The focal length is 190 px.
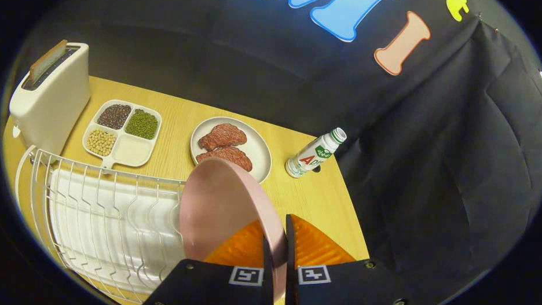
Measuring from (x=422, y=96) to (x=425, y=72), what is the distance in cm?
13.7

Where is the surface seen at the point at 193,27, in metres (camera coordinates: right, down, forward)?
(-0.179, -0.312, 0.304)

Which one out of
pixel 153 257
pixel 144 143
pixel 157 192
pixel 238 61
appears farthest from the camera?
pixel 238 61

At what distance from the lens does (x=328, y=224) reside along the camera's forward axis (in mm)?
450

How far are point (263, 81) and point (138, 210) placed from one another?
450 mm

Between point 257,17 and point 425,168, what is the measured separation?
85.8 centimetres

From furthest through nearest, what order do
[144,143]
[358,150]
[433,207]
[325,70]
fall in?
[358,150] → [433,207] → [325,70] → [144,143]

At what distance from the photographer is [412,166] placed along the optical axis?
25.86 inches

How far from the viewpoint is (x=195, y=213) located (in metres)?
0.229

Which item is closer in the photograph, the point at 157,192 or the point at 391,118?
the point at 157,192

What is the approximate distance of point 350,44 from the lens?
0.401 meters

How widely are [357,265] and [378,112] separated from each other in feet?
2.710

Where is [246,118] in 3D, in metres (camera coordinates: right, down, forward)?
(-0.074, -0.115, 0.556)

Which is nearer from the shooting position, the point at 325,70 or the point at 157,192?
the point at 157,192

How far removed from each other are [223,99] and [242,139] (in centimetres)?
15.7

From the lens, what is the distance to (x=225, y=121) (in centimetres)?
45.9

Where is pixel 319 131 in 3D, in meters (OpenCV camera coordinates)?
(0.190, -0.095, 0.716)

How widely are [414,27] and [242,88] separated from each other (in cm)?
61.8

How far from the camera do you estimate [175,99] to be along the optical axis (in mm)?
436

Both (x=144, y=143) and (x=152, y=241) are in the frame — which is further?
(x=144, y=143)

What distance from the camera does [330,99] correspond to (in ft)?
1.898

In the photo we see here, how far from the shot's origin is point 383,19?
0.322 metres

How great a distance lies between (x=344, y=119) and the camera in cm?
68.8
